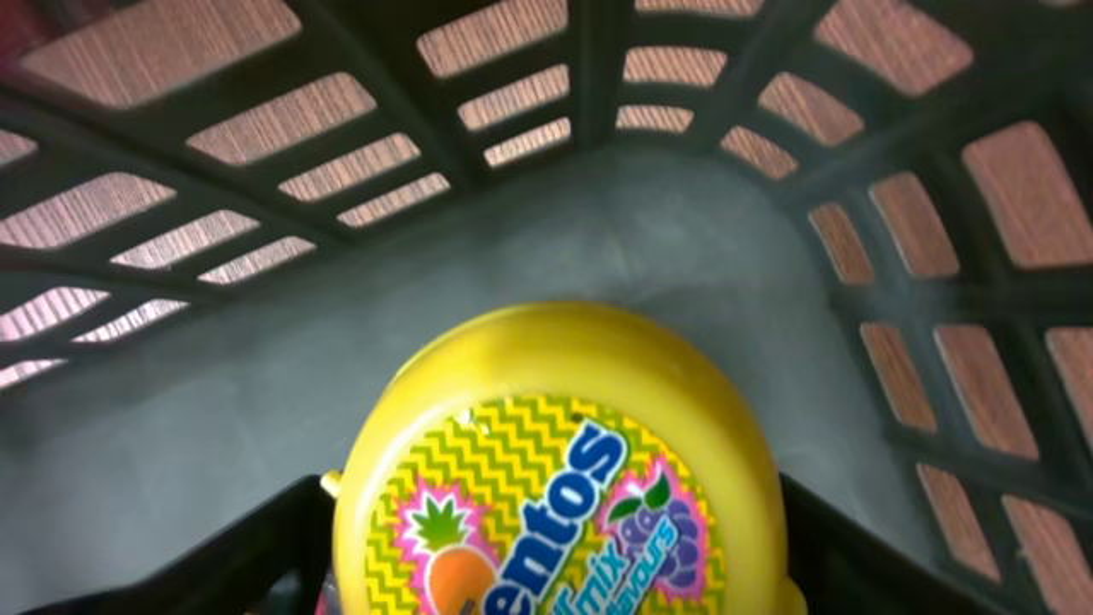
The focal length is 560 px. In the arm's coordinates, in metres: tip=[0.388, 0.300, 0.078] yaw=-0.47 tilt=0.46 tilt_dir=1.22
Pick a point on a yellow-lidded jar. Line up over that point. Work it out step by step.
Yellow-lidded jar: pixel (559, 484)
Going straight down, the gripper lands at: (541, 504)
Gap right in the picture ≈ 0.003 m
Gap up in the picture ≈ 0.015 m
Picture right, in the arm's axes = (cos(yaw), sin(yaw)) = (cos(-0.47), sin(-0.47)) = (0.892, -0.453)
Picture up, in the arm's axes = (-sin(yaw), cos(yaw)) = (0.453, 0.892)
Move = gap right * picture right + gap up * picture up = 0.003 * (0.892, -0.453) + 0.015 * (0.453, 0.892) = (0.009, 0.012) m
Goal = tip + move = (0.388, 0.300) + (0.009, 0.012) = (0.397, 0.312) m
Length of the move = sqrt(0.009^2 + 0.012^2) = 0.015 m
Lined up before the move (within 0.02 m)? 0.015 < 0.02, so yes
